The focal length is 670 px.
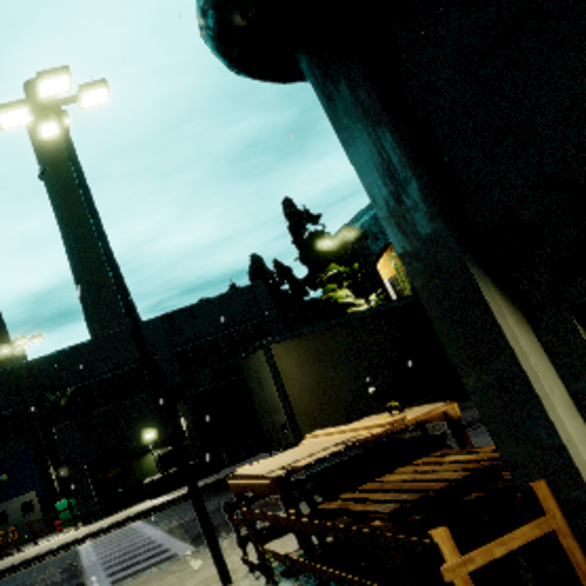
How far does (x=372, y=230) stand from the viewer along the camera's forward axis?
7196 centimetres

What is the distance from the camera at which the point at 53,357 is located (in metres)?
42.9

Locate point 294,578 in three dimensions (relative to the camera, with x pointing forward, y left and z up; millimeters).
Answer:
(11892, 149, -4539)

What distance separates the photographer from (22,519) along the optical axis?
132 ft

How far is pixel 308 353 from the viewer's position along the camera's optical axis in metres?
19.1

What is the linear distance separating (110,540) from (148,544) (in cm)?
564

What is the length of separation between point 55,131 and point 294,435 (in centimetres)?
983

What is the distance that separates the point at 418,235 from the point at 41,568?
25376mm

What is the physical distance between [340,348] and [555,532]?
13.1m

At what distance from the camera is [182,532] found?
22.3 meters

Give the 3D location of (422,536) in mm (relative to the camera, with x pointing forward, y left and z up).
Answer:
(7581, -1172, -2371)

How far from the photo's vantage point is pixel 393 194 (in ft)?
22.3

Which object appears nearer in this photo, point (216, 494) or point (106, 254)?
point (106, 254)

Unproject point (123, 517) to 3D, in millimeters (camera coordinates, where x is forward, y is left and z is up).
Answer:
(31319, 7950, -10101)

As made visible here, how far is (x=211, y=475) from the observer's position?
35616 millimetres

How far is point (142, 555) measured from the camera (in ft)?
67.7

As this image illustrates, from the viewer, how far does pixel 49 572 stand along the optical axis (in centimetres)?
2441

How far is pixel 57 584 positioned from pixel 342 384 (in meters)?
10.8

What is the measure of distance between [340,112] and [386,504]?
4.16m
